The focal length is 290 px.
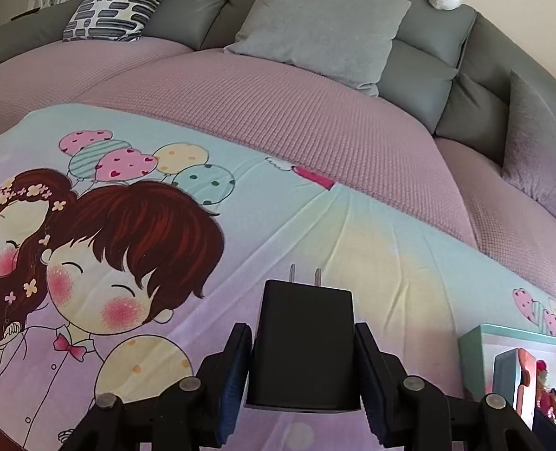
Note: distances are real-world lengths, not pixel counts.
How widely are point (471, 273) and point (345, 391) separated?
0.278m

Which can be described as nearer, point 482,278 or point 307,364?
point 307,364

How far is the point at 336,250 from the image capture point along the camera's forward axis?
24.1 cm

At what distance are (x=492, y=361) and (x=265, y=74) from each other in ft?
1.992

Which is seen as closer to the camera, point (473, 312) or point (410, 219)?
point (473, 312)

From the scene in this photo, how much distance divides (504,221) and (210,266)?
53.6 centimetres

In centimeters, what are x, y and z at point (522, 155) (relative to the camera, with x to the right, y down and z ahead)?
(67.7, -22.6, 56.9)

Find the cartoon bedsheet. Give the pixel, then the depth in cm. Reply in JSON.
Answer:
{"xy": [346, 236], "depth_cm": 25.6}

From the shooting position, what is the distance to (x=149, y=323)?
16.0 centimetres

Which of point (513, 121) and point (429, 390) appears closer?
point (429, 390)

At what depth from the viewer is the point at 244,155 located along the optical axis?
312 millimetres

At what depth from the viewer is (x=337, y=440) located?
137mm

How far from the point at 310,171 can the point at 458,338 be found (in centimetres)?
24.1

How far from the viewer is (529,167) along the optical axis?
0.562 m

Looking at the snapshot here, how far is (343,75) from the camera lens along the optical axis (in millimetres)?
619

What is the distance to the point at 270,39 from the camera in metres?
0.595

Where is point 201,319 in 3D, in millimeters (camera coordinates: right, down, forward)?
(-50, 59, 171)

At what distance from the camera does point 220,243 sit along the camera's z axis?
215mm
